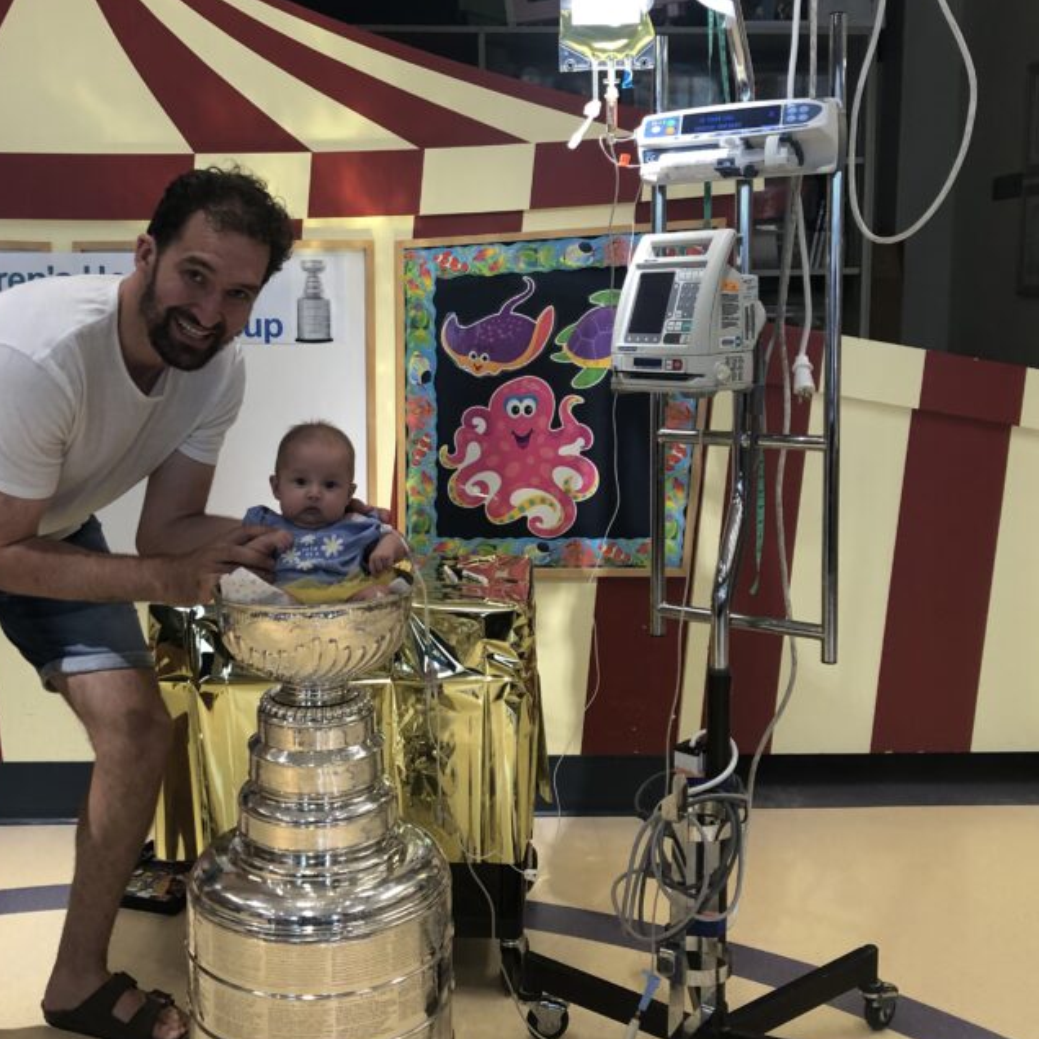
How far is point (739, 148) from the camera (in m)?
1.850
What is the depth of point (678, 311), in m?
1.879
